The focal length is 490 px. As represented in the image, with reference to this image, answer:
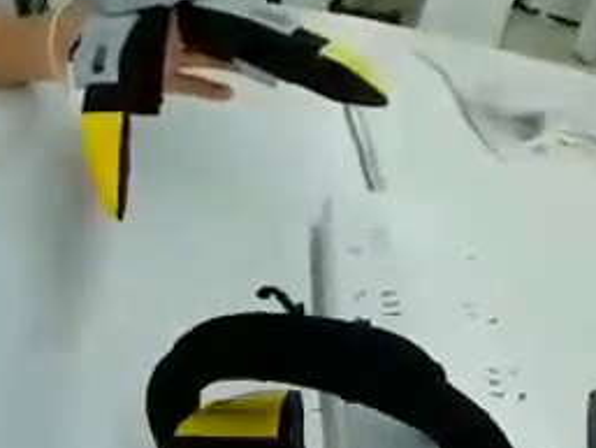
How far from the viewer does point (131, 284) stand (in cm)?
25.8

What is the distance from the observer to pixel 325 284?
0.26m

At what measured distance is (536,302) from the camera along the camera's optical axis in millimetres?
275

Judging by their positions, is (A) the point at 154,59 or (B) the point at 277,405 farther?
(A) the point at 154,59

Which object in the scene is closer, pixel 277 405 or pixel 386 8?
pixel 277 405

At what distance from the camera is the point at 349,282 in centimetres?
24.3

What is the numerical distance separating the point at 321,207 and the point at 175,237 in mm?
99

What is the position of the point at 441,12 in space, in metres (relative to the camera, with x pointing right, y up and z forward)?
(0.602, 0.942, 1.969)

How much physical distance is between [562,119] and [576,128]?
1.9 cm

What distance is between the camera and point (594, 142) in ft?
1.44

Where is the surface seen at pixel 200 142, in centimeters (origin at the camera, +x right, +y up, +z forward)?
(-7.6, 5.9, 36.7)

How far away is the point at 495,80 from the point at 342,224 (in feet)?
1.25

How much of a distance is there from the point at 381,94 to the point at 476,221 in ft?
0.41

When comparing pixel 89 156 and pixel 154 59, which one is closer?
pixel 89 156

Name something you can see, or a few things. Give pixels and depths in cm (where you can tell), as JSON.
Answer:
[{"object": "power strip", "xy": [404, 291], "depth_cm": 23.3}, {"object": "cable coil", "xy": [404, 395]}]

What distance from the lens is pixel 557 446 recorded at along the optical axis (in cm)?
19.8

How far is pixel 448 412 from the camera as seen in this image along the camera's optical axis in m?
0.09

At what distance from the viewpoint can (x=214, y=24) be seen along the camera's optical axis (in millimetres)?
279
